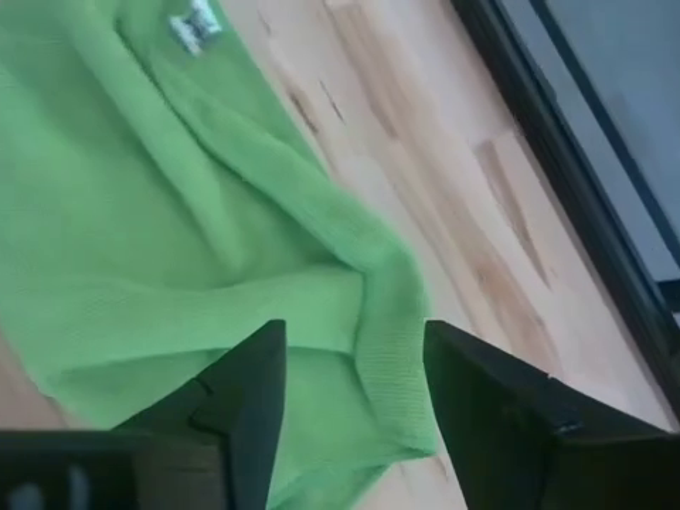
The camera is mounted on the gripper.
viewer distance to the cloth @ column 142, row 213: 0.21 meters
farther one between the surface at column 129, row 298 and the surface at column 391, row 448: the surface at column 391, row 448
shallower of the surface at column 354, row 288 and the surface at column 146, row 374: the surface at column 146, row 374
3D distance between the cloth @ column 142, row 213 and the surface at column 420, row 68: 0.20 meters
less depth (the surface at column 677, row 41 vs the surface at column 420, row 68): the surface at column 420, row 68
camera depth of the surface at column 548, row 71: 0.32 meters
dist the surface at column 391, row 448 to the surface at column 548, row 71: 0.27 meters
